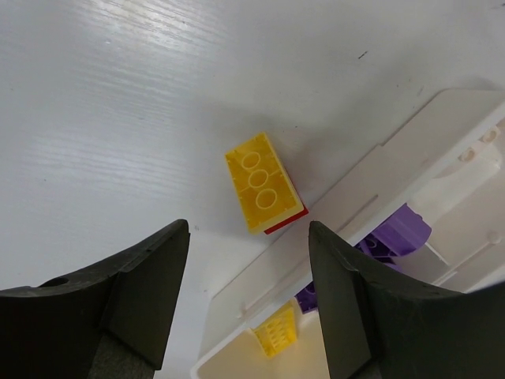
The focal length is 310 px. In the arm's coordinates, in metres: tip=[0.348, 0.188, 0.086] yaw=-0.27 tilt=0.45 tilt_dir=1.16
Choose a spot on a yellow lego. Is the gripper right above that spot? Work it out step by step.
Yellow lego: at (269, 199)
Where the gripper would land: (245, 198)
Gap right in the image ≈ 0.013 m
Gap up in the image ≈ 0.002 m
Image right, in the arm's axes = (cos(yaw), sin(yaw)) = (cos(-0.27), sin(-0.27)) = (0.964, -0.267)
Image up, in the arm's axes = (-sin(yaw), cos(yaw)) = (0.267, 0.964)
Move = gap right * image right + gap up * image up = 0.013 * (0.964, -0.267) + 0.002 * (0.267, 0.964) = (0.013, -0.002) m
Target = tip + move = (0.348, 0.188) + (0.013, -0.002) = (0.361, 0.186) m
Length of the move = sqrt(0.013^2 + (-0.002)^2) = 0.013 m
Lined up (within 0.02 m)? 0.013 < 0.02, so yes
